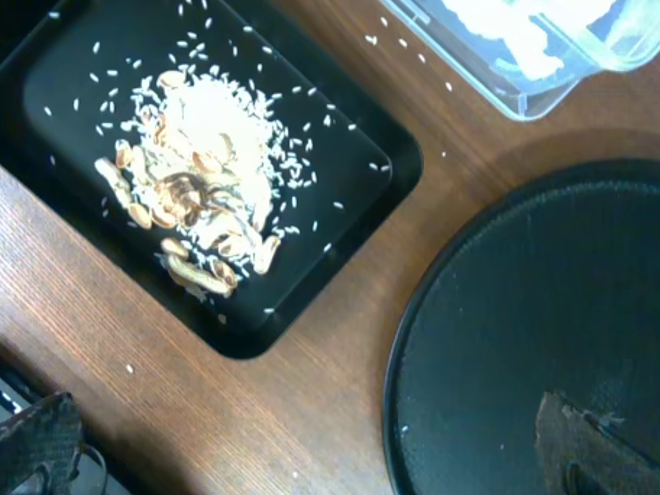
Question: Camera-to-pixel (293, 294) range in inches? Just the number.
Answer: 13.4

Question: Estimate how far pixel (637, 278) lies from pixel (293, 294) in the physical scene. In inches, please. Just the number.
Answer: 10.6

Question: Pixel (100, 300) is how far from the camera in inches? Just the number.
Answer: 12.8

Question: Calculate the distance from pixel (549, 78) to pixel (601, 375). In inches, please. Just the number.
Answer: 9.1

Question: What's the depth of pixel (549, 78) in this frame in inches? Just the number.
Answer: 13.2

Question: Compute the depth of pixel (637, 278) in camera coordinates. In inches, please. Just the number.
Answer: 14.7

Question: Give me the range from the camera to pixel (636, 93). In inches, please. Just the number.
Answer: 14.6

